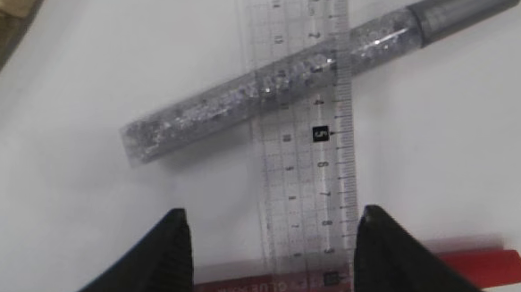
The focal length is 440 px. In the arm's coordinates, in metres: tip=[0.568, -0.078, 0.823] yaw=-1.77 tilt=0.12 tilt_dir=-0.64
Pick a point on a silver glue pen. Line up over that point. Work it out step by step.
Silver glue pen: pixel (221, 108)
Going straight down, the gripper lands at: (268, 189)
Error right in the image ~ -0.013 m
Error up in the image ~ 0.026 m
Image right, in the arm's axes = (cos(yaw), sin(yaw)) = (cos(-1.77), sin(-1.77)) = (-0.198, -0.980)
Image up, in the arm's axes = (-sin(yaw), cos(yaw)) = (0.980, -0.198)
Move = error right * image right + error up * image up = -0.013 * (-0.198, -0.980) + 0.026 * (0.980, -0.198) = (0.028, 0.008) m
Target = tip + move = (0.568, -0.078) + (0.028, 0.008) = (0.596, -0.070) m
Length of the move = sqrt(0.028**2 + 0.008**2) = 0.029 m
Lined up already (within 0.02 m)? 0.029 >= 0.02, so no
